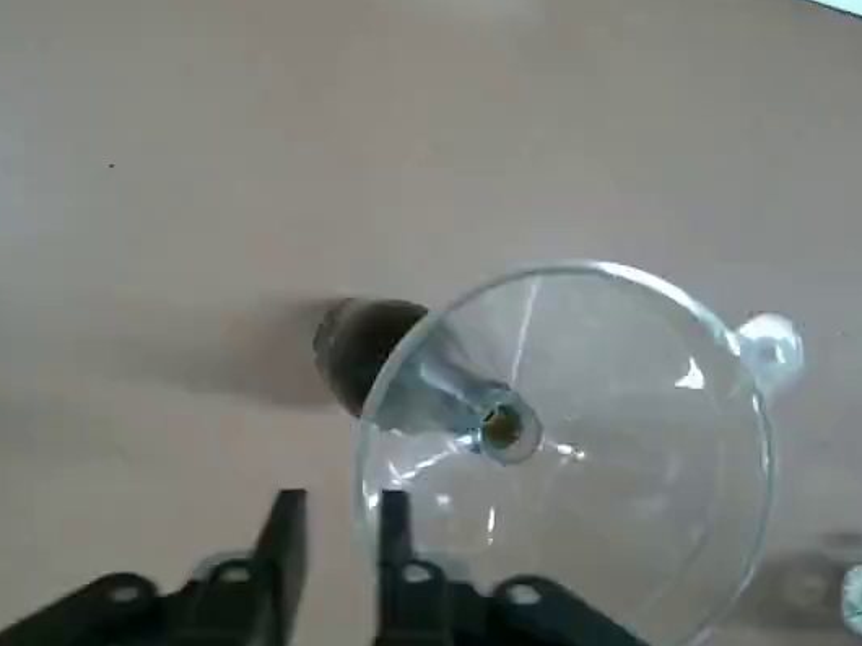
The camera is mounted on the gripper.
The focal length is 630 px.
Looking at the image, does the funnel located at column 573, row 443 sit to the right of the end effector? Reply YES or NO.
YES.

How far does the TCP still need to travel forward to reach the level of the funnel located at column 573, row 443, in m? Just the number.
0.095

